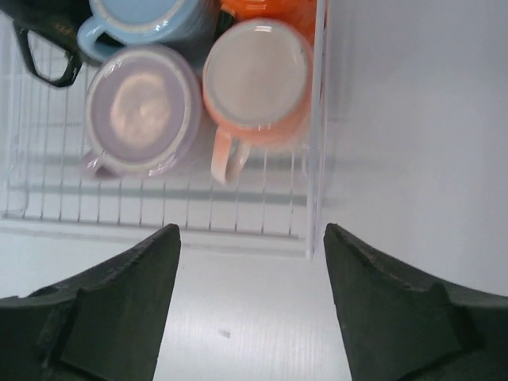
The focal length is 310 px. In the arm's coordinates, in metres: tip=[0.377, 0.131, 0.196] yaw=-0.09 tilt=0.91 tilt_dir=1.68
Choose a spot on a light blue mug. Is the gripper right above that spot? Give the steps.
Light blue mug: pixel (180, 24)
Going straight down, the gripper lands at: (297, 203)
Error right in the image ≈ -0.074 m
Error up in the image ≈ 0.141 m
Image right, in the arm's axes = (cos(yaw), sin(yaw)) = (cos(-0.09), sin(-0.09)) = (0.996, -0.090)
Image up, in the arm's axes = (-sin(yaw), cos(yaw)) = (0.090, 0.996)
Move = error right · image right + error up · image up = -0.074 · (0.996, -0.090) + 0.141 · (0.090, 0.996) = (-0.061, 0.147) m
New position = tip + move = (0.377, 0.131) + (-0.061, 0.147) = (0.316, 0.278) m
Length of the move = √((-0.061)² + 0.147²) = 0.159 m
Lined up (within 0.02 m)? 0.159 ≥ 0.02, so no
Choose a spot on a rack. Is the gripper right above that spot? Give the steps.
Rack: pixel (267, 210)
Going straight down, the gripper lands at: (297, 203)
Error right in the image ≈ -0.034 m
Error up in the image ≈ -0.008 m
Image right, in the arm's axes = (cos(yaw), sin(yaw)) = (cos(-0.09), sin(-0.09)) = (0.996, -0.090)
Image up, in the arm's axes = (-sin(yaw), cos(yaw)) = (0.090, 0.996)
Move = error right · image right + error up · image up = -0.034 · (0.996, -0.090) + (-0.008) · (0.090, 0.996) = (-0.035, -0.005) m
New position = tip + move = (0.377, 0.131) + (-0.035, -0.005) = (0.342, 0.126) m
Length of the move = √((-0.035)² + (-0.005)²) = 0.035 m
Lined up (within 0.02 m)? 0.035 ≥ 0.02, so no
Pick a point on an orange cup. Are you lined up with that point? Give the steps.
Orange cup: pixel (258, 65)
Going straight down, the gripper lands at: (297, 203)
Error right in the image ≈ -0.011 m
Error up in the image ≈ 0.100 m
Image right, in the arm's axes = (cos(yaw), sin(yaw)) = (cos(-0.09), sin(-0.09)) = (0.996, -0.090)
Image up, in the arm's axes = (-sin(yaw), cos(yaw)) = (0.090, 0.996)
Move = error right · image right + error up · image up = -0.011 · (0.996, -0.090) + 0.100 · (0.090, 0.996) = (-0.002, 0.101) m
New position = tip + move = (0.377, 0.131) + (-0.002, 0.101) = (0.375, 0.232) m
Length of the move = √((-0.002)² + 0.101²) = 0.101 m
Lined up (within 0.02 m)? 0.101 ≥ 0.02, so no
